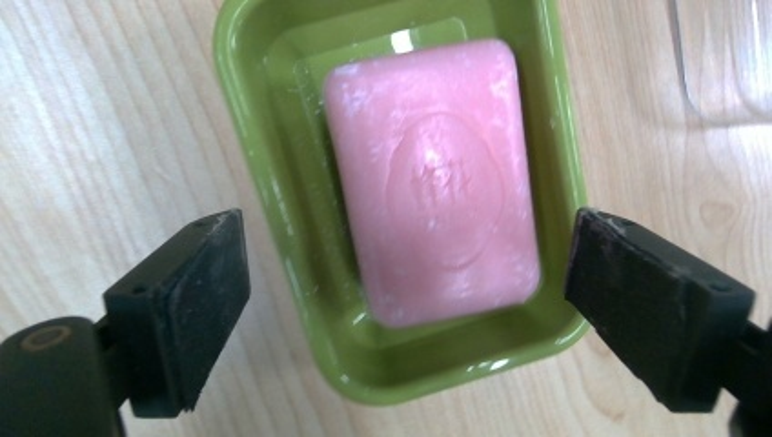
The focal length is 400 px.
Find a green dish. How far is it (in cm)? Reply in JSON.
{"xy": [283, 39], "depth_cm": 11.6}
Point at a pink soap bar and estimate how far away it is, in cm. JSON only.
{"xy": [425, 119], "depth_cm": 9.8}
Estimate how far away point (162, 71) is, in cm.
13.0
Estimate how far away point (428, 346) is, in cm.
13.1
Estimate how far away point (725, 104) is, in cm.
15.0
